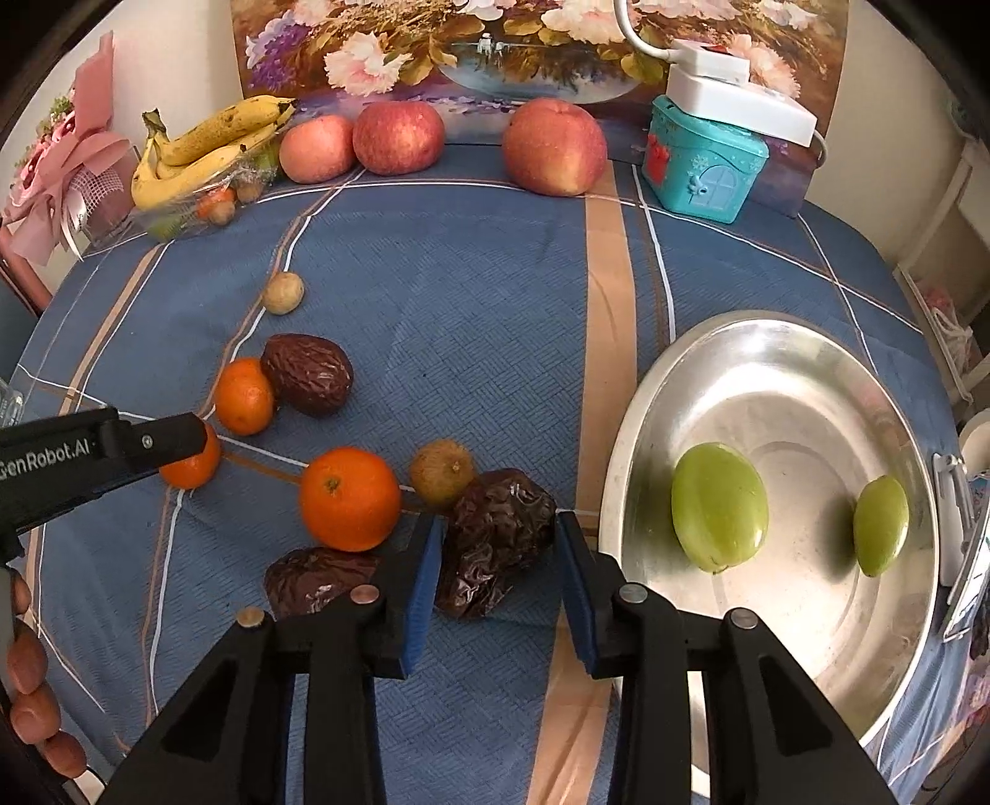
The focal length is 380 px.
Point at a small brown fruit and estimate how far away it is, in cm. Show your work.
Location: (441, 470)
Opposite edges: (421, 497), (460, 445)
Apparent size = √((460 - 421)² + (497 - 445)²) = 65 px
True size ≈ 2.4 cm
Distance = focal length · true size / apparent size = 380 · 2.4 / 65 = 14.0 cm
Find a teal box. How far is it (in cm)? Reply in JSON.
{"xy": [703, 169], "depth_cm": 19.1}
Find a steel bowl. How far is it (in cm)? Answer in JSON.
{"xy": [761, 384], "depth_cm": 16.4}
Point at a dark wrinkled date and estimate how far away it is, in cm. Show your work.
Location: (500, 529)
Opposite edges: (451, 514), (519, 573)
Apparent size = √((519 - 451)² + (573 - 514)²) = 90 px
True size ≈ 3.0 cm
Distance = focal length · true size / apparent size = 380 · 3.0 / 90 = 12.7 cm
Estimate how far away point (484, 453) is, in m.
0.156
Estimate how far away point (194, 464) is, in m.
0.132
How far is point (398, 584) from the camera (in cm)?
8.2
